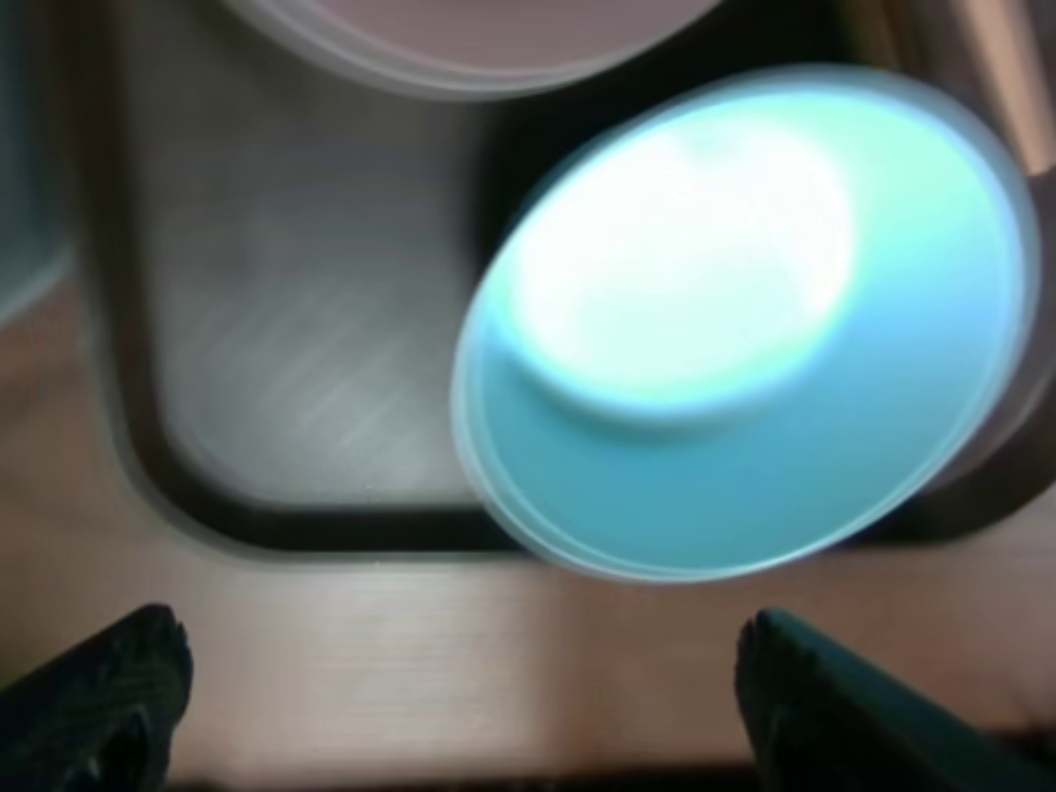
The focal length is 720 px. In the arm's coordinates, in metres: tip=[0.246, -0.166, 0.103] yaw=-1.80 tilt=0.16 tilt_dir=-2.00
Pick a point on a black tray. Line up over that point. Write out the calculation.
Black tray: at (300, 199)
Where the gripper would land: (389, 331)
Gap right in the image: about -0.020 m
Gap up in the image: about 0.035 m
Image right, in the arm's axes = (cos(yaw), sin(yaw)) = (cos(-1.80), sin(-1.80)) = (-0.227, -0.974)
Image up, in the arm's axes = (-sin(yaw), cos(yaw)) = (0.974, -0.227)
Move = gap right * image right + gap up * image up = -0.020 * (-0.227, -0.974) + 0.035 * (0.974, -0.227) = (0.039, 0.012) m
Target = tip + move = (0.246, -0.166) + (0.039, 0.012) = (0.285, -0.154) m
Distance to move = sqrt(0.039^2 + 0.012^2) = 0.041 m
Lined up before moving (within 0.02 m)? 0.041 >= 0.02, so no
